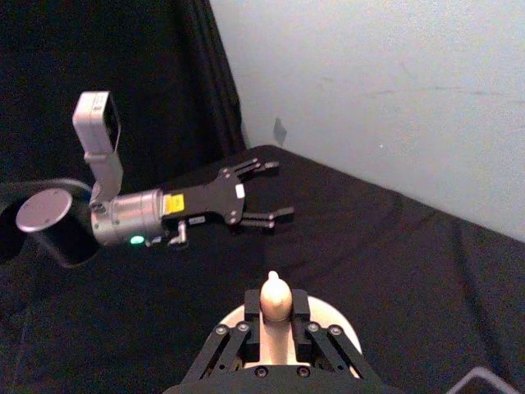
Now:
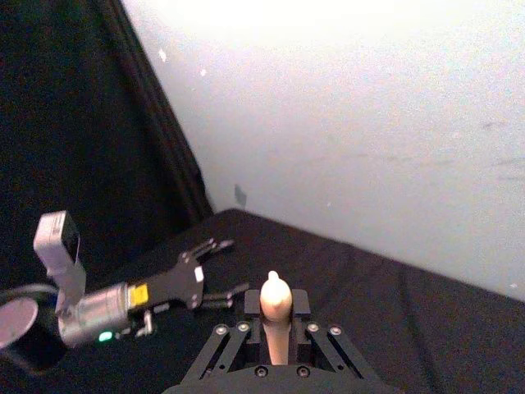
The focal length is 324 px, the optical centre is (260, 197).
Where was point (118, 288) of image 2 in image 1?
[154, 193]
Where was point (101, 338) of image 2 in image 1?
[132, 241]
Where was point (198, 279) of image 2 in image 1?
[239, 196]
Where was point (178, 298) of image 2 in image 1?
[216, 211]
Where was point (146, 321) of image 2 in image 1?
[180, 230]
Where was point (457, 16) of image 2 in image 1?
out of view
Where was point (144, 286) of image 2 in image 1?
[181, 195]
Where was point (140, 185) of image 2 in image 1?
[176, 107]
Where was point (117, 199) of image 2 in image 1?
[151, 118]
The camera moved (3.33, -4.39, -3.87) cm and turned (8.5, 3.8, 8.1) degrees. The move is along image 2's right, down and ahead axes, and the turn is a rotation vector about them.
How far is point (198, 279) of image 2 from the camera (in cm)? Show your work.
Match in image 1: (239, 196)
Lens distortion: small
Without the rotation = (239, 196) rotated by (-8.5, -3.8, -8.1) degrees = (220, 249)
Disparity in y = 249 − 279 = -30 px
Pixels from centre = 249 − 197 = 52 px
Depth = (focal length × move down − pixels from centre × move ahead) ÷ disparity = (324 × (-4.39) − 52 × (-3.87)) ÷ (-30) = (-1422.36 − (-201.24)) ÷ (-30) = -1221.12 ÷ (-30) = 40.7 cm
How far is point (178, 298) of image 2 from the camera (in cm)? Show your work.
Match in image 1: (216, 211)
Lens distortion: small
Without the rotation = (216, 211) rotated by (-8.5, -3.8, -8.1) degrees = (199, 268)
Disparity in y = 268 − 298 = -30 px
Pixels from centre = 268 − 197 = 71 px
Depth = (focal length × move down − pixels from centre × move ahead) ÷ disparity = (324 × (-4.39) − 71 × (-3.87)) ÷ (-30) = (-1422.36 − (-274.77)) ÷ (-30) = -1147.59 ÷ (-30) = 38.3 cm
